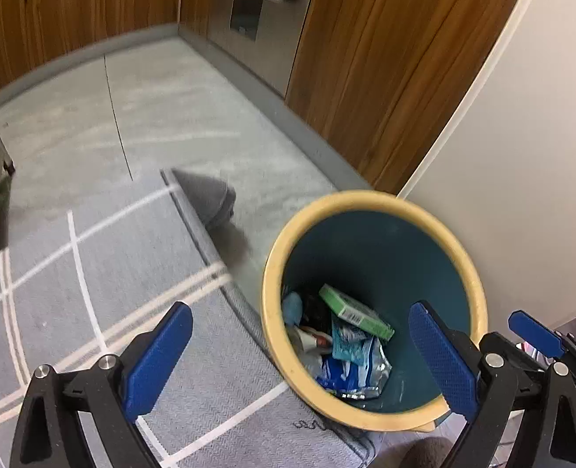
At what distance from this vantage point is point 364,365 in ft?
1.209

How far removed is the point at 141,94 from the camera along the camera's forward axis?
786 mm

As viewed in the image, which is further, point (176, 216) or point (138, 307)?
point (176, 216)

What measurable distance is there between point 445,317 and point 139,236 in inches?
15.16

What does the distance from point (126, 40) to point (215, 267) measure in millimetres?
1500

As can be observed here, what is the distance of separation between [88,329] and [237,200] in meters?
0.452

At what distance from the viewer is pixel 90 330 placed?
198 millimetres

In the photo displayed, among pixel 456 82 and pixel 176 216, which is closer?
pixel 176 216

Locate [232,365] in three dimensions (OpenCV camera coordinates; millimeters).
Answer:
(-49, 114, 213)

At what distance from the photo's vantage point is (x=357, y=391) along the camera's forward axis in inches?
11.88

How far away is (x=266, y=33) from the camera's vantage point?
1.981 ft

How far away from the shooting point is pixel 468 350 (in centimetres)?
6.8

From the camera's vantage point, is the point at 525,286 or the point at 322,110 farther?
the point at 322,110

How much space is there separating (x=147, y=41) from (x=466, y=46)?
1.519m

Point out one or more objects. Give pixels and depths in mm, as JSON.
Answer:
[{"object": "grey tiled floor", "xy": [151, 110], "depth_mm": 741}]

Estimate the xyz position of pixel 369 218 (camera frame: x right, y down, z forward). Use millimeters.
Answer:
(100, -19, 323)

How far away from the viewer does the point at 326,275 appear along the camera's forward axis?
412 mm

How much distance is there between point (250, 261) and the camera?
0.535m
